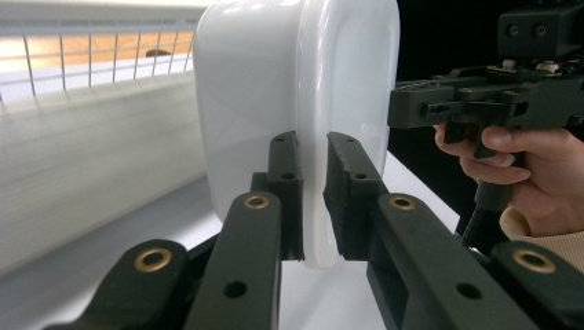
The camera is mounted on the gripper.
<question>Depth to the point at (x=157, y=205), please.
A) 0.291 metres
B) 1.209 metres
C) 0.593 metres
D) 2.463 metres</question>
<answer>A</answer>
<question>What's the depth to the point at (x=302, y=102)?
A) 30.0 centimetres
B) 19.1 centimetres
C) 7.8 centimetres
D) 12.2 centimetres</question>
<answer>D</answer>
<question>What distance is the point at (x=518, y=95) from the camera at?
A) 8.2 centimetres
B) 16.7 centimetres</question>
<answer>B</answer>
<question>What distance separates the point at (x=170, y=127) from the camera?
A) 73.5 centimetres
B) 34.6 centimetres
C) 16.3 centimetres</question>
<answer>B</answer>
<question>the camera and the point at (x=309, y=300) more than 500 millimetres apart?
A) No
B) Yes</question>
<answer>A</answer>
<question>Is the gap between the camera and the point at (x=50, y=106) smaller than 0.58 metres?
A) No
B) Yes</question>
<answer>B</answer>
